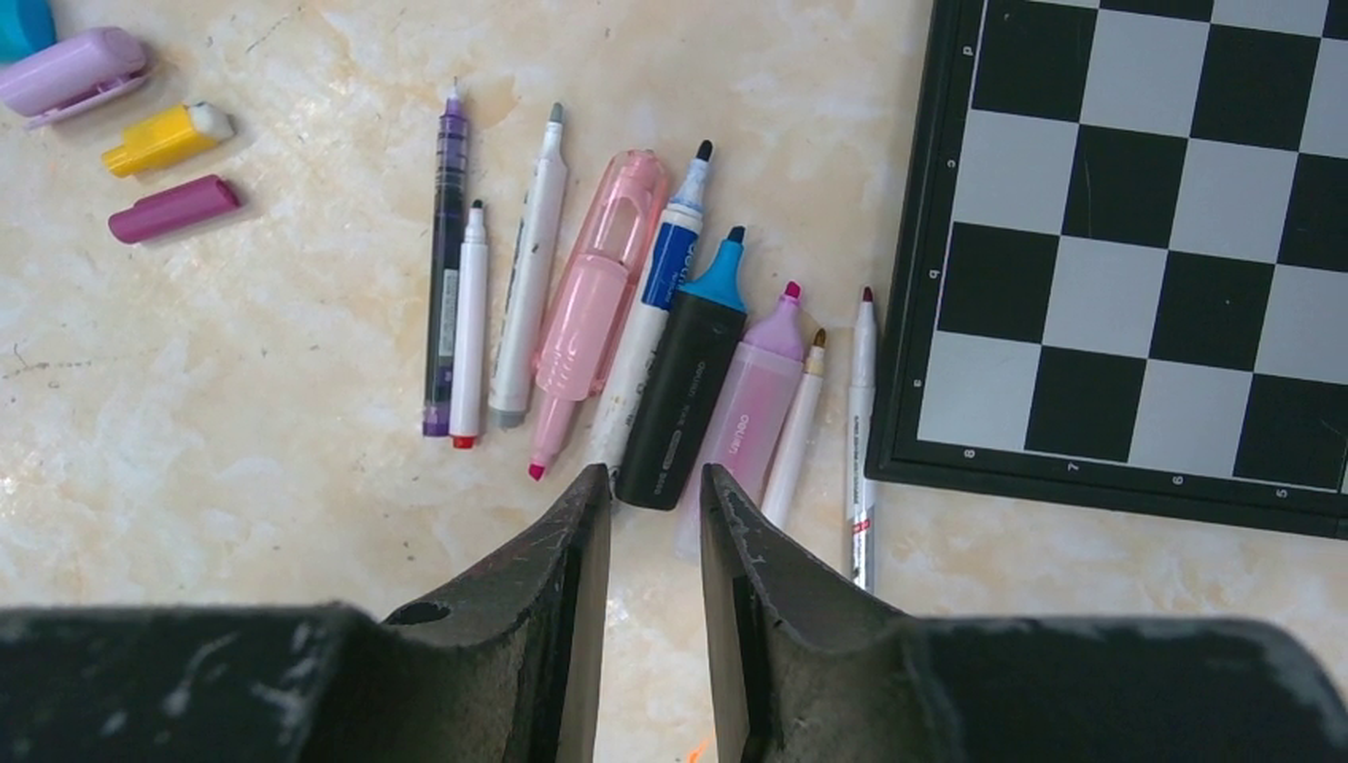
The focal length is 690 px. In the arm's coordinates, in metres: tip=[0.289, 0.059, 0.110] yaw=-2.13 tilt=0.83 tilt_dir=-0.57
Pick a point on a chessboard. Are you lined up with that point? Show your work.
Chessboard: pixel (1143, 239)
Spot straight below the gripper: (657, 437)
Offset right in the picture: about 0.158 m
Offset up in the picture: about 0.066 m
Picture right, in the arm's axes = (cos(yaw), sin(yaw)) = (cos(-2.13), sin(-2.13)) = (-0.531, -0.848)
Picture up, in the arm's axes = (-sin(yaw), cos(yaw)) = (0.848, -0.531)
Move = offset right * picture right + offset up * picture up = 0.158 * (-0.531, -0.848) + 0.066 * (0.848, -0.531) = (-0.028, -0.169) m
New position = tip + move = (0.289, 0.059) + (-0.028, -0.169) = (0.261, -0.110) m
Length of the move = sqrt((-0.028)^2 + (-0.169)^2) = 0.171 m
Lined up (within 0.02 m)? 0.171 >= 0.02, so no
